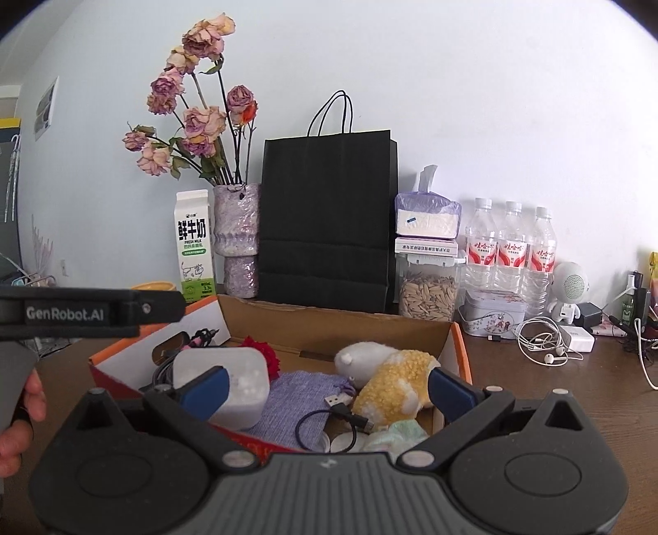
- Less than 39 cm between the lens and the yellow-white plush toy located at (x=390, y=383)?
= Yes
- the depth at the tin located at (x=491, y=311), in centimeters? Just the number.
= 44.2
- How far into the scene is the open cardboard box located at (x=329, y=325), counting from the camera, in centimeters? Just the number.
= 37.8
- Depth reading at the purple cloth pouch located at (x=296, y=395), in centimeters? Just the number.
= 27.8
